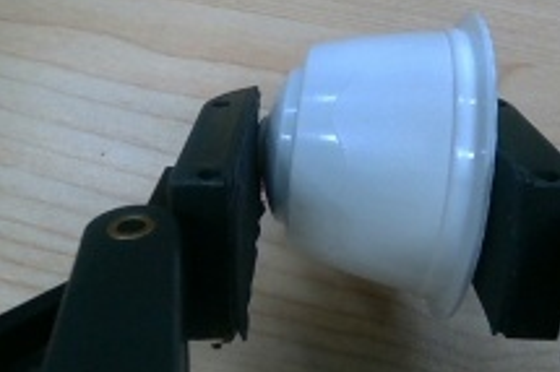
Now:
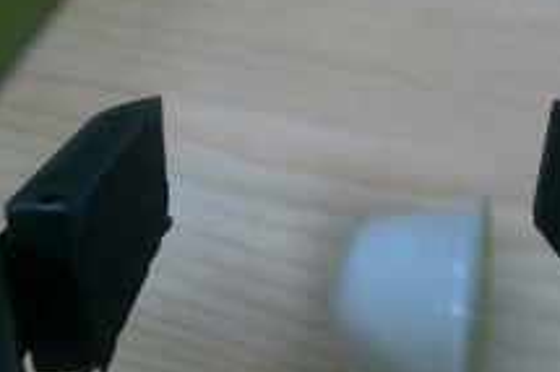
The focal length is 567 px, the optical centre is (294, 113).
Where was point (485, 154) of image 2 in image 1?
hidden
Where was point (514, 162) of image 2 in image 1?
hidden
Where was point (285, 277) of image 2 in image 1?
hidden
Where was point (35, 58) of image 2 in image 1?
out of view
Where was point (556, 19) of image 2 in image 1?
out of view
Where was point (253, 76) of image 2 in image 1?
out of view
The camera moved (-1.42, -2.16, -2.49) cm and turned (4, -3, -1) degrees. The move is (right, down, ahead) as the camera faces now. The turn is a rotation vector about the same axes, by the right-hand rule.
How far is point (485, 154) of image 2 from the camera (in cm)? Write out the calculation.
In image 1: hidden, so can't triangulate
Depth ≈ 18.2 cm
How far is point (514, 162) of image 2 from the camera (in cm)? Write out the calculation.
In image 1: hidden, so can't triangulate
Depth ≈ 18.0 cm
